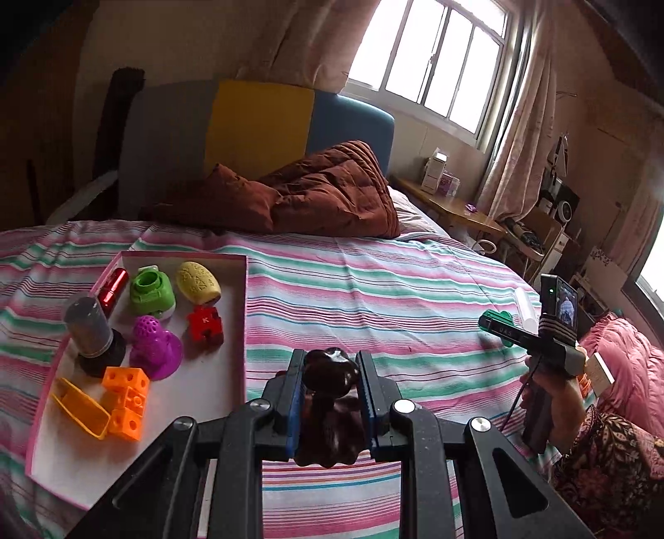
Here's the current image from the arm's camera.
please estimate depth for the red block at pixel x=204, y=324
22.5 cm
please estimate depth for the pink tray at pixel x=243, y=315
24.2 cm
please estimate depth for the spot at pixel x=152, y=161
69.0 cm
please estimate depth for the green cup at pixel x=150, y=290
20.9 cm
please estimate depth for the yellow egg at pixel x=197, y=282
25.2 cm
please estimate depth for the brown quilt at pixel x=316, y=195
45.9 cm
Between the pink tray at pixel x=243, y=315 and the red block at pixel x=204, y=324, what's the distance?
4.0 cm
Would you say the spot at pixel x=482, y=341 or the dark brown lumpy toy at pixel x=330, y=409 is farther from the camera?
the spot at pixel x=482, y=341
